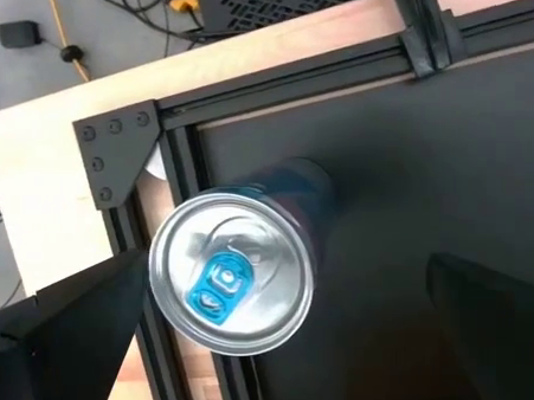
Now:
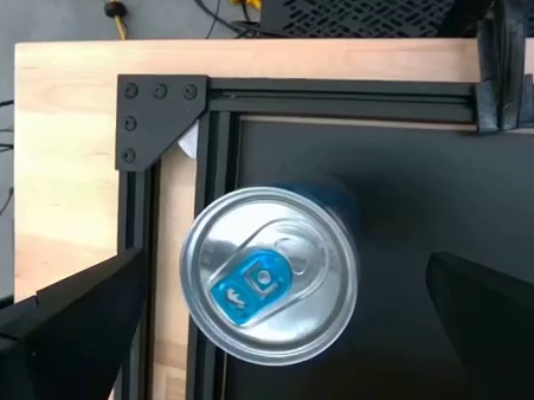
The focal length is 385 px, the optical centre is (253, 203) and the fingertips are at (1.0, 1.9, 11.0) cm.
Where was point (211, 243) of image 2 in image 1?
[175, 256]
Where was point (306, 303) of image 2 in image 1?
[270, 290]
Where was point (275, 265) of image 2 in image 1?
[234, 263]
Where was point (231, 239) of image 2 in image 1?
[191, 248]
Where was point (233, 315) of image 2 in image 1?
[212, 317]
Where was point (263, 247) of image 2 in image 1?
[220, 249]
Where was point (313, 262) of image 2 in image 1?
[267, 251]
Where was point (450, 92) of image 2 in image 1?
[381, 48]
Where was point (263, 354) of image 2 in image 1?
[248, 345]
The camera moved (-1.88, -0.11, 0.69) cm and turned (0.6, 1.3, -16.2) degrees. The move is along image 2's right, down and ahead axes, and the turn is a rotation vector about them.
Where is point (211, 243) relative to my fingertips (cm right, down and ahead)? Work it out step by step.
Same point in image 1: (175, 256)
Lens distortion: small
With the camera's turn undone = (175, 256) rotated by (-0.6, -1.3, 16.2) degrees = (154, 235)
Parallax in x = 154 - 211 = -57 px
Pixels from centre = 154 - 253 = -99 px
Depth = (focal length · move right - pixels from centre · move ahead) / parallax = (385 · (-1.88) - (-99) · 0.69) / (-57) = (-723.8 - (-68.31)) / (-57) = -655.49 / (-57) = 11.5 cm
Right of the camera = (x - centre x) · depth / focal length = (211 - 253) · 11.5 / 385 = -1.3 cm
Down from the camera = (y - centre y) · depth / focal length = (243 - 203) · 11.5 / 385 = 1.2 cm
From the fingertips = (right, down, depth) - fingertips = (-1.3, 1.2, 11.5) - (1.0, 1.9, 11.0) = (-2.3, -0.7, 0.5) cm
Would the fingertips close on that exact spot? maybe
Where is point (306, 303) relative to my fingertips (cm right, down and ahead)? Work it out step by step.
Same point in image 1: (270, 290)
Lens distortion: small
With the camera's turn undone = (270, 290) rotated by (-0.6, -1.3, 16.2) degrees = (236, 294)
Parallax in x = 236 - 306 = -70 px
Pixels from centre = 236 - 253 = -17 px
Depth = (focal length · move right - pixels from centre · move ahead) / parallax = (385 · (-1.88) - (-17) · 0.69) / (-70) = (-723.8 - (-11.73)) / (-70) = -712.07 / (-70) = 10.2 cm
Right of the camera = (x - centre x) · depth / focal length = (306 - 253) · 10.2 / 385 = 1.4 cm
Down from the camera = (y - centre y) · depth / focal length = (303 - 203) · 10.2 / 385 = 2.6 cm
From the fingertips = (right, down, depth) - fingertips = (1.4, 2.6, 10.2) - (1.0, 1.9, 11.0) = (0.4, 0.7, -0.8) cm
Would the fingertips close on that exact spot? yes
